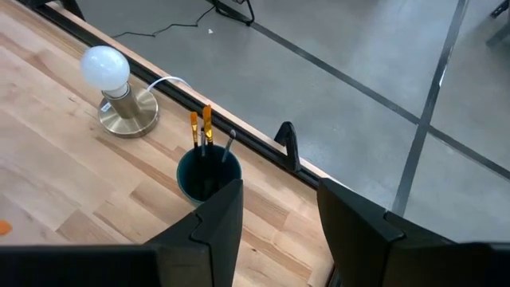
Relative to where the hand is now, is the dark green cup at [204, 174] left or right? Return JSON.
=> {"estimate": "left"}
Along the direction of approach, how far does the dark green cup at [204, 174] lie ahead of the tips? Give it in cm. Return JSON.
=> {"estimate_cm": 22.5}
